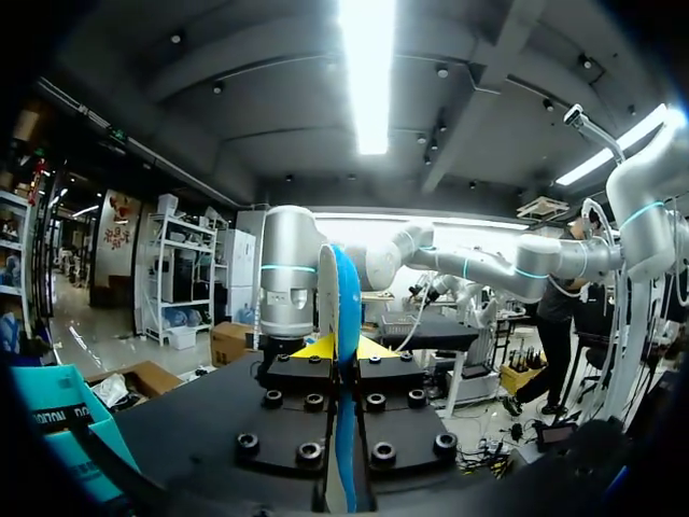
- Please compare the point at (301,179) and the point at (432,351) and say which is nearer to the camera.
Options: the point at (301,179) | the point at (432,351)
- the point at (432,351)
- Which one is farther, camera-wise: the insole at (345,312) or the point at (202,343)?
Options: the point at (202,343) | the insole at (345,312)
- the point at (202,343)
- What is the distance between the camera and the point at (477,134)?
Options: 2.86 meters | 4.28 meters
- 2.86 meters
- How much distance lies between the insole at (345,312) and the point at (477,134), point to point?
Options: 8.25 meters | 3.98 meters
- 3.98 meters
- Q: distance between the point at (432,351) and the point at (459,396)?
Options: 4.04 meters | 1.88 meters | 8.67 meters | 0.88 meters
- 0.88 meters
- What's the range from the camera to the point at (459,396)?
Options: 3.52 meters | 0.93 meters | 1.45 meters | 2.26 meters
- 1.45 meters
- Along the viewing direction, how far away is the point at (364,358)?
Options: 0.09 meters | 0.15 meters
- 0.09 meters
